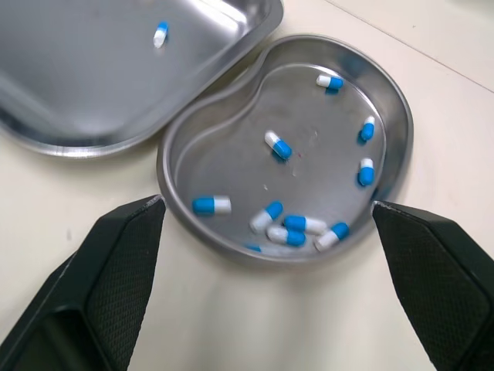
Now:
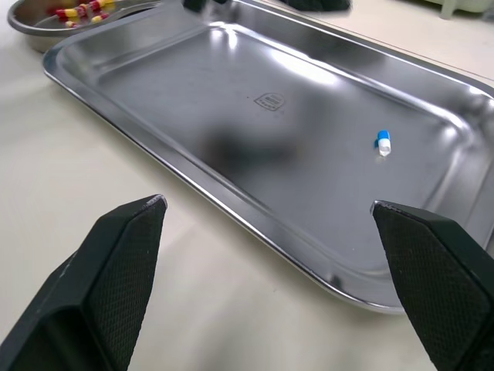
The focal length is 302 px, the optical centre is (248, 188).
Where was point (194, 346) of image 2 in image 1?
out of view
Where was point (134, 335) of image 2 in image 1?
on the gripper
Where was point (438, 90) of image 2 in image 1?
out of view
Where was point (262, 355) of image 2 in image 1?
out of view
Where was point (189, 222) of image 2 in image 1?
out of view
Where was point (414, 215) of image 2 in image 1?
on the gripper
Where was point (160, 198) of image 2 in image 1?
on the gripper
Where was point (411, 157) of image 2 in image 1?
[187, 48]
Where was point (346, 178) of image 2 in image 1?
[113, 65]
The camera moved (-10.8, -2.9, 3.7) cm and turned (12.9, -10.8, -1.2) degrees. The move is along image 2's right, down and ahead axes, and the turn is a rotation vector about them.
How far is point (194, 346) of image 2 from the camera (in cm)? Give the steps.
In image 1: out of view, so can't triangulate
Depth ~ 12.3 cm
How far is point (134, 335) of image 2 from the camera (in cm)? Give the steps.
In image 1: it moves with the camera, so can't triangulate
Depth ~ 7.2 cm
